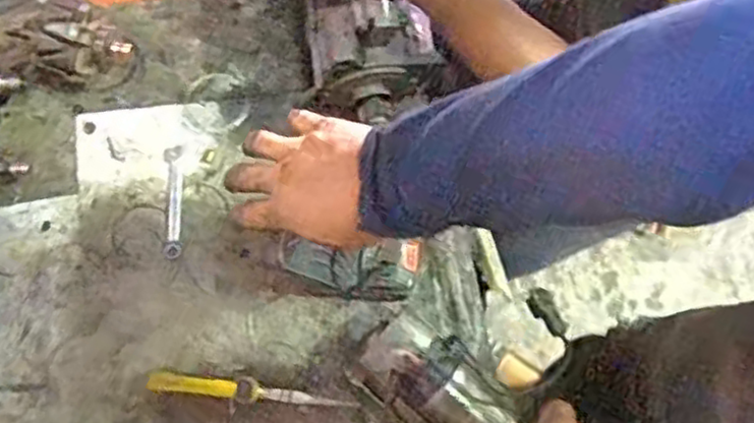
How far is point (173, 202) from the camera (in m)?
0.790
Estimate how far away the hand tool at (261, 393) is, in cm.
69.8
